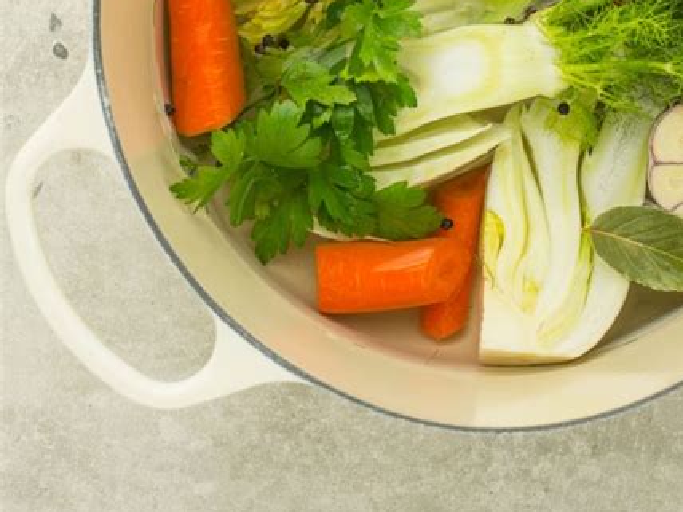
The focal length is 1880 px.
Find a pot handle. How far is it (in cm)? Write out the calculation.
Position in the image: (58, 308)
Edge pixels: (26, 142), (195, 404)
Apparent size = √((195 - 26)² + (404 - 142)²) = 312 px
Real size ≈ 10.0 cm
Distance = focal length · real size / apparent size = 1880 · 10.0 / 312 = 60.3 cm
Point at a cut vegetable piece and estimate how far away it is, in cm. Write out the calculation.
Position in the image: (557, 238)
Edge pixels: (525, 362), (608, 117)
Apparent size = √((608 - 525)² + (362 - 117)²) = 259 px
Real size ≈ 9.2 cm
Distance = focal length · real size / apparent size = 1880 · 9.2 / 259 = 66.8 cm
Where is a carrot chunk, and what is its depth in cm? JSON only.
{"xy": [203, 45], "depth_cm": 64.7}
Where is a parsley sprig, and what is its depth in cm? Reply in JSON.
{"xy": [324, 107], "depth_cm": 62.4}
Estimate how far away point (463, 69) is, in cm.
65.3
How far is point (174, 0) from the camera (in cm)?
65.4
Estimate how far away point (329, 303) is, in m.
0.661
